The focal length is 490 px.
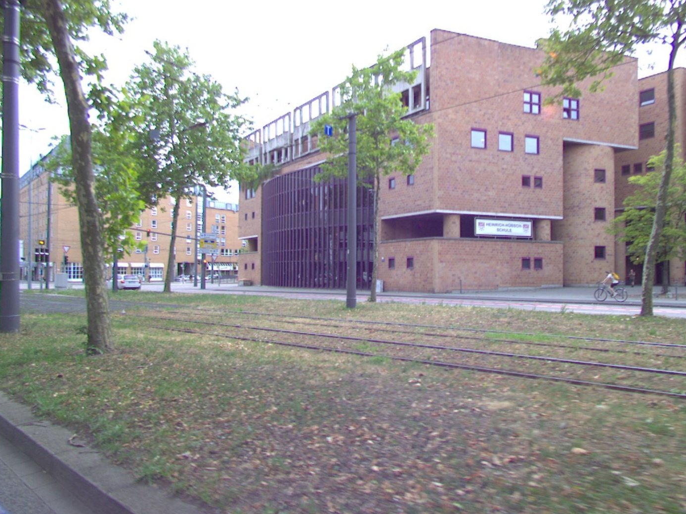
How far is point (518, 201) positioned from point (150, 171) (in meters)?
27.3

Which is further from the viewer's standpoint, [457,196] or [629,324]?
[457,196]

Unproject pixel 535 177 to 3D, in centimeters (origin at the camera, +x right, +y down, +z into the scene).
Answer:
(1589, -642, 3977)

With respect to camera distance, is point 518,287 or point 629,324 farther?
point 518,287

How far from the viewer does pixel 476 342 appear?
1006cm

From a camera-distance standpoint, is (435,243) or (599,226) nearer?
(435,243)

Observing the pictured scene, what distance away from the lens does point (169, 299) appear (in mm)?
27364

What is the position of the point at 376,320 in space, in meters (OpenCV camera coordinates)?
(1.06, 1.92, 15.25)

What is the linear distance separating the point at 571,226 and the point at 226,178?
2972 cm

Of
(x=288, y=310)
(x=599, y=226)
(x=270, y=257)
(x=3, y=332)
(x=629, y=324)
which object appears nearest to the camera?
(x=3, y=332)

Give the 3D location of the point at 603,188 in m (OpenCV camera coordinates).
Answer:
(22.89, -5.89, 41.81)

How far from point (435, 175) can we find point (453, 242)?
519 cm

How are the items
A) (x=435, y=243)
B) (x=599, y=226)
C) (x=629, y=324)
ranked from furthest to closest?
(x=599, y=226) → (x=435, y=243) → (x=629, y=324)

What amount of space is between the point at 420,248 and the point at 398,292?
4408mm

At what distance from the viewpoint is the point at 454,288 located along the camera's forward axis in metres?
37.4

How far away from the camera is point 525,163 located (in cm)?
3956

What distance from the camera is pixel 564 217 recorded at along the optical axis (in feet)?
140

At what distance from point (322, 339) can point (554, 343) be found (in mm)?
4841

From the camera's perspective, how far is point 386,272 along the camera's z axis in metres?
41.9

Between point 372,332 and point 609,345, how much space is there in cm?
530

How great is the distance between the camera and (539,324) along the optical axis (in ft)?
41.0

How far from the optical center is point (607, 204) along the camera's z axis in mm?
41943

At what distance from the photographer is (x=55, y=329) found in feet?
39.9
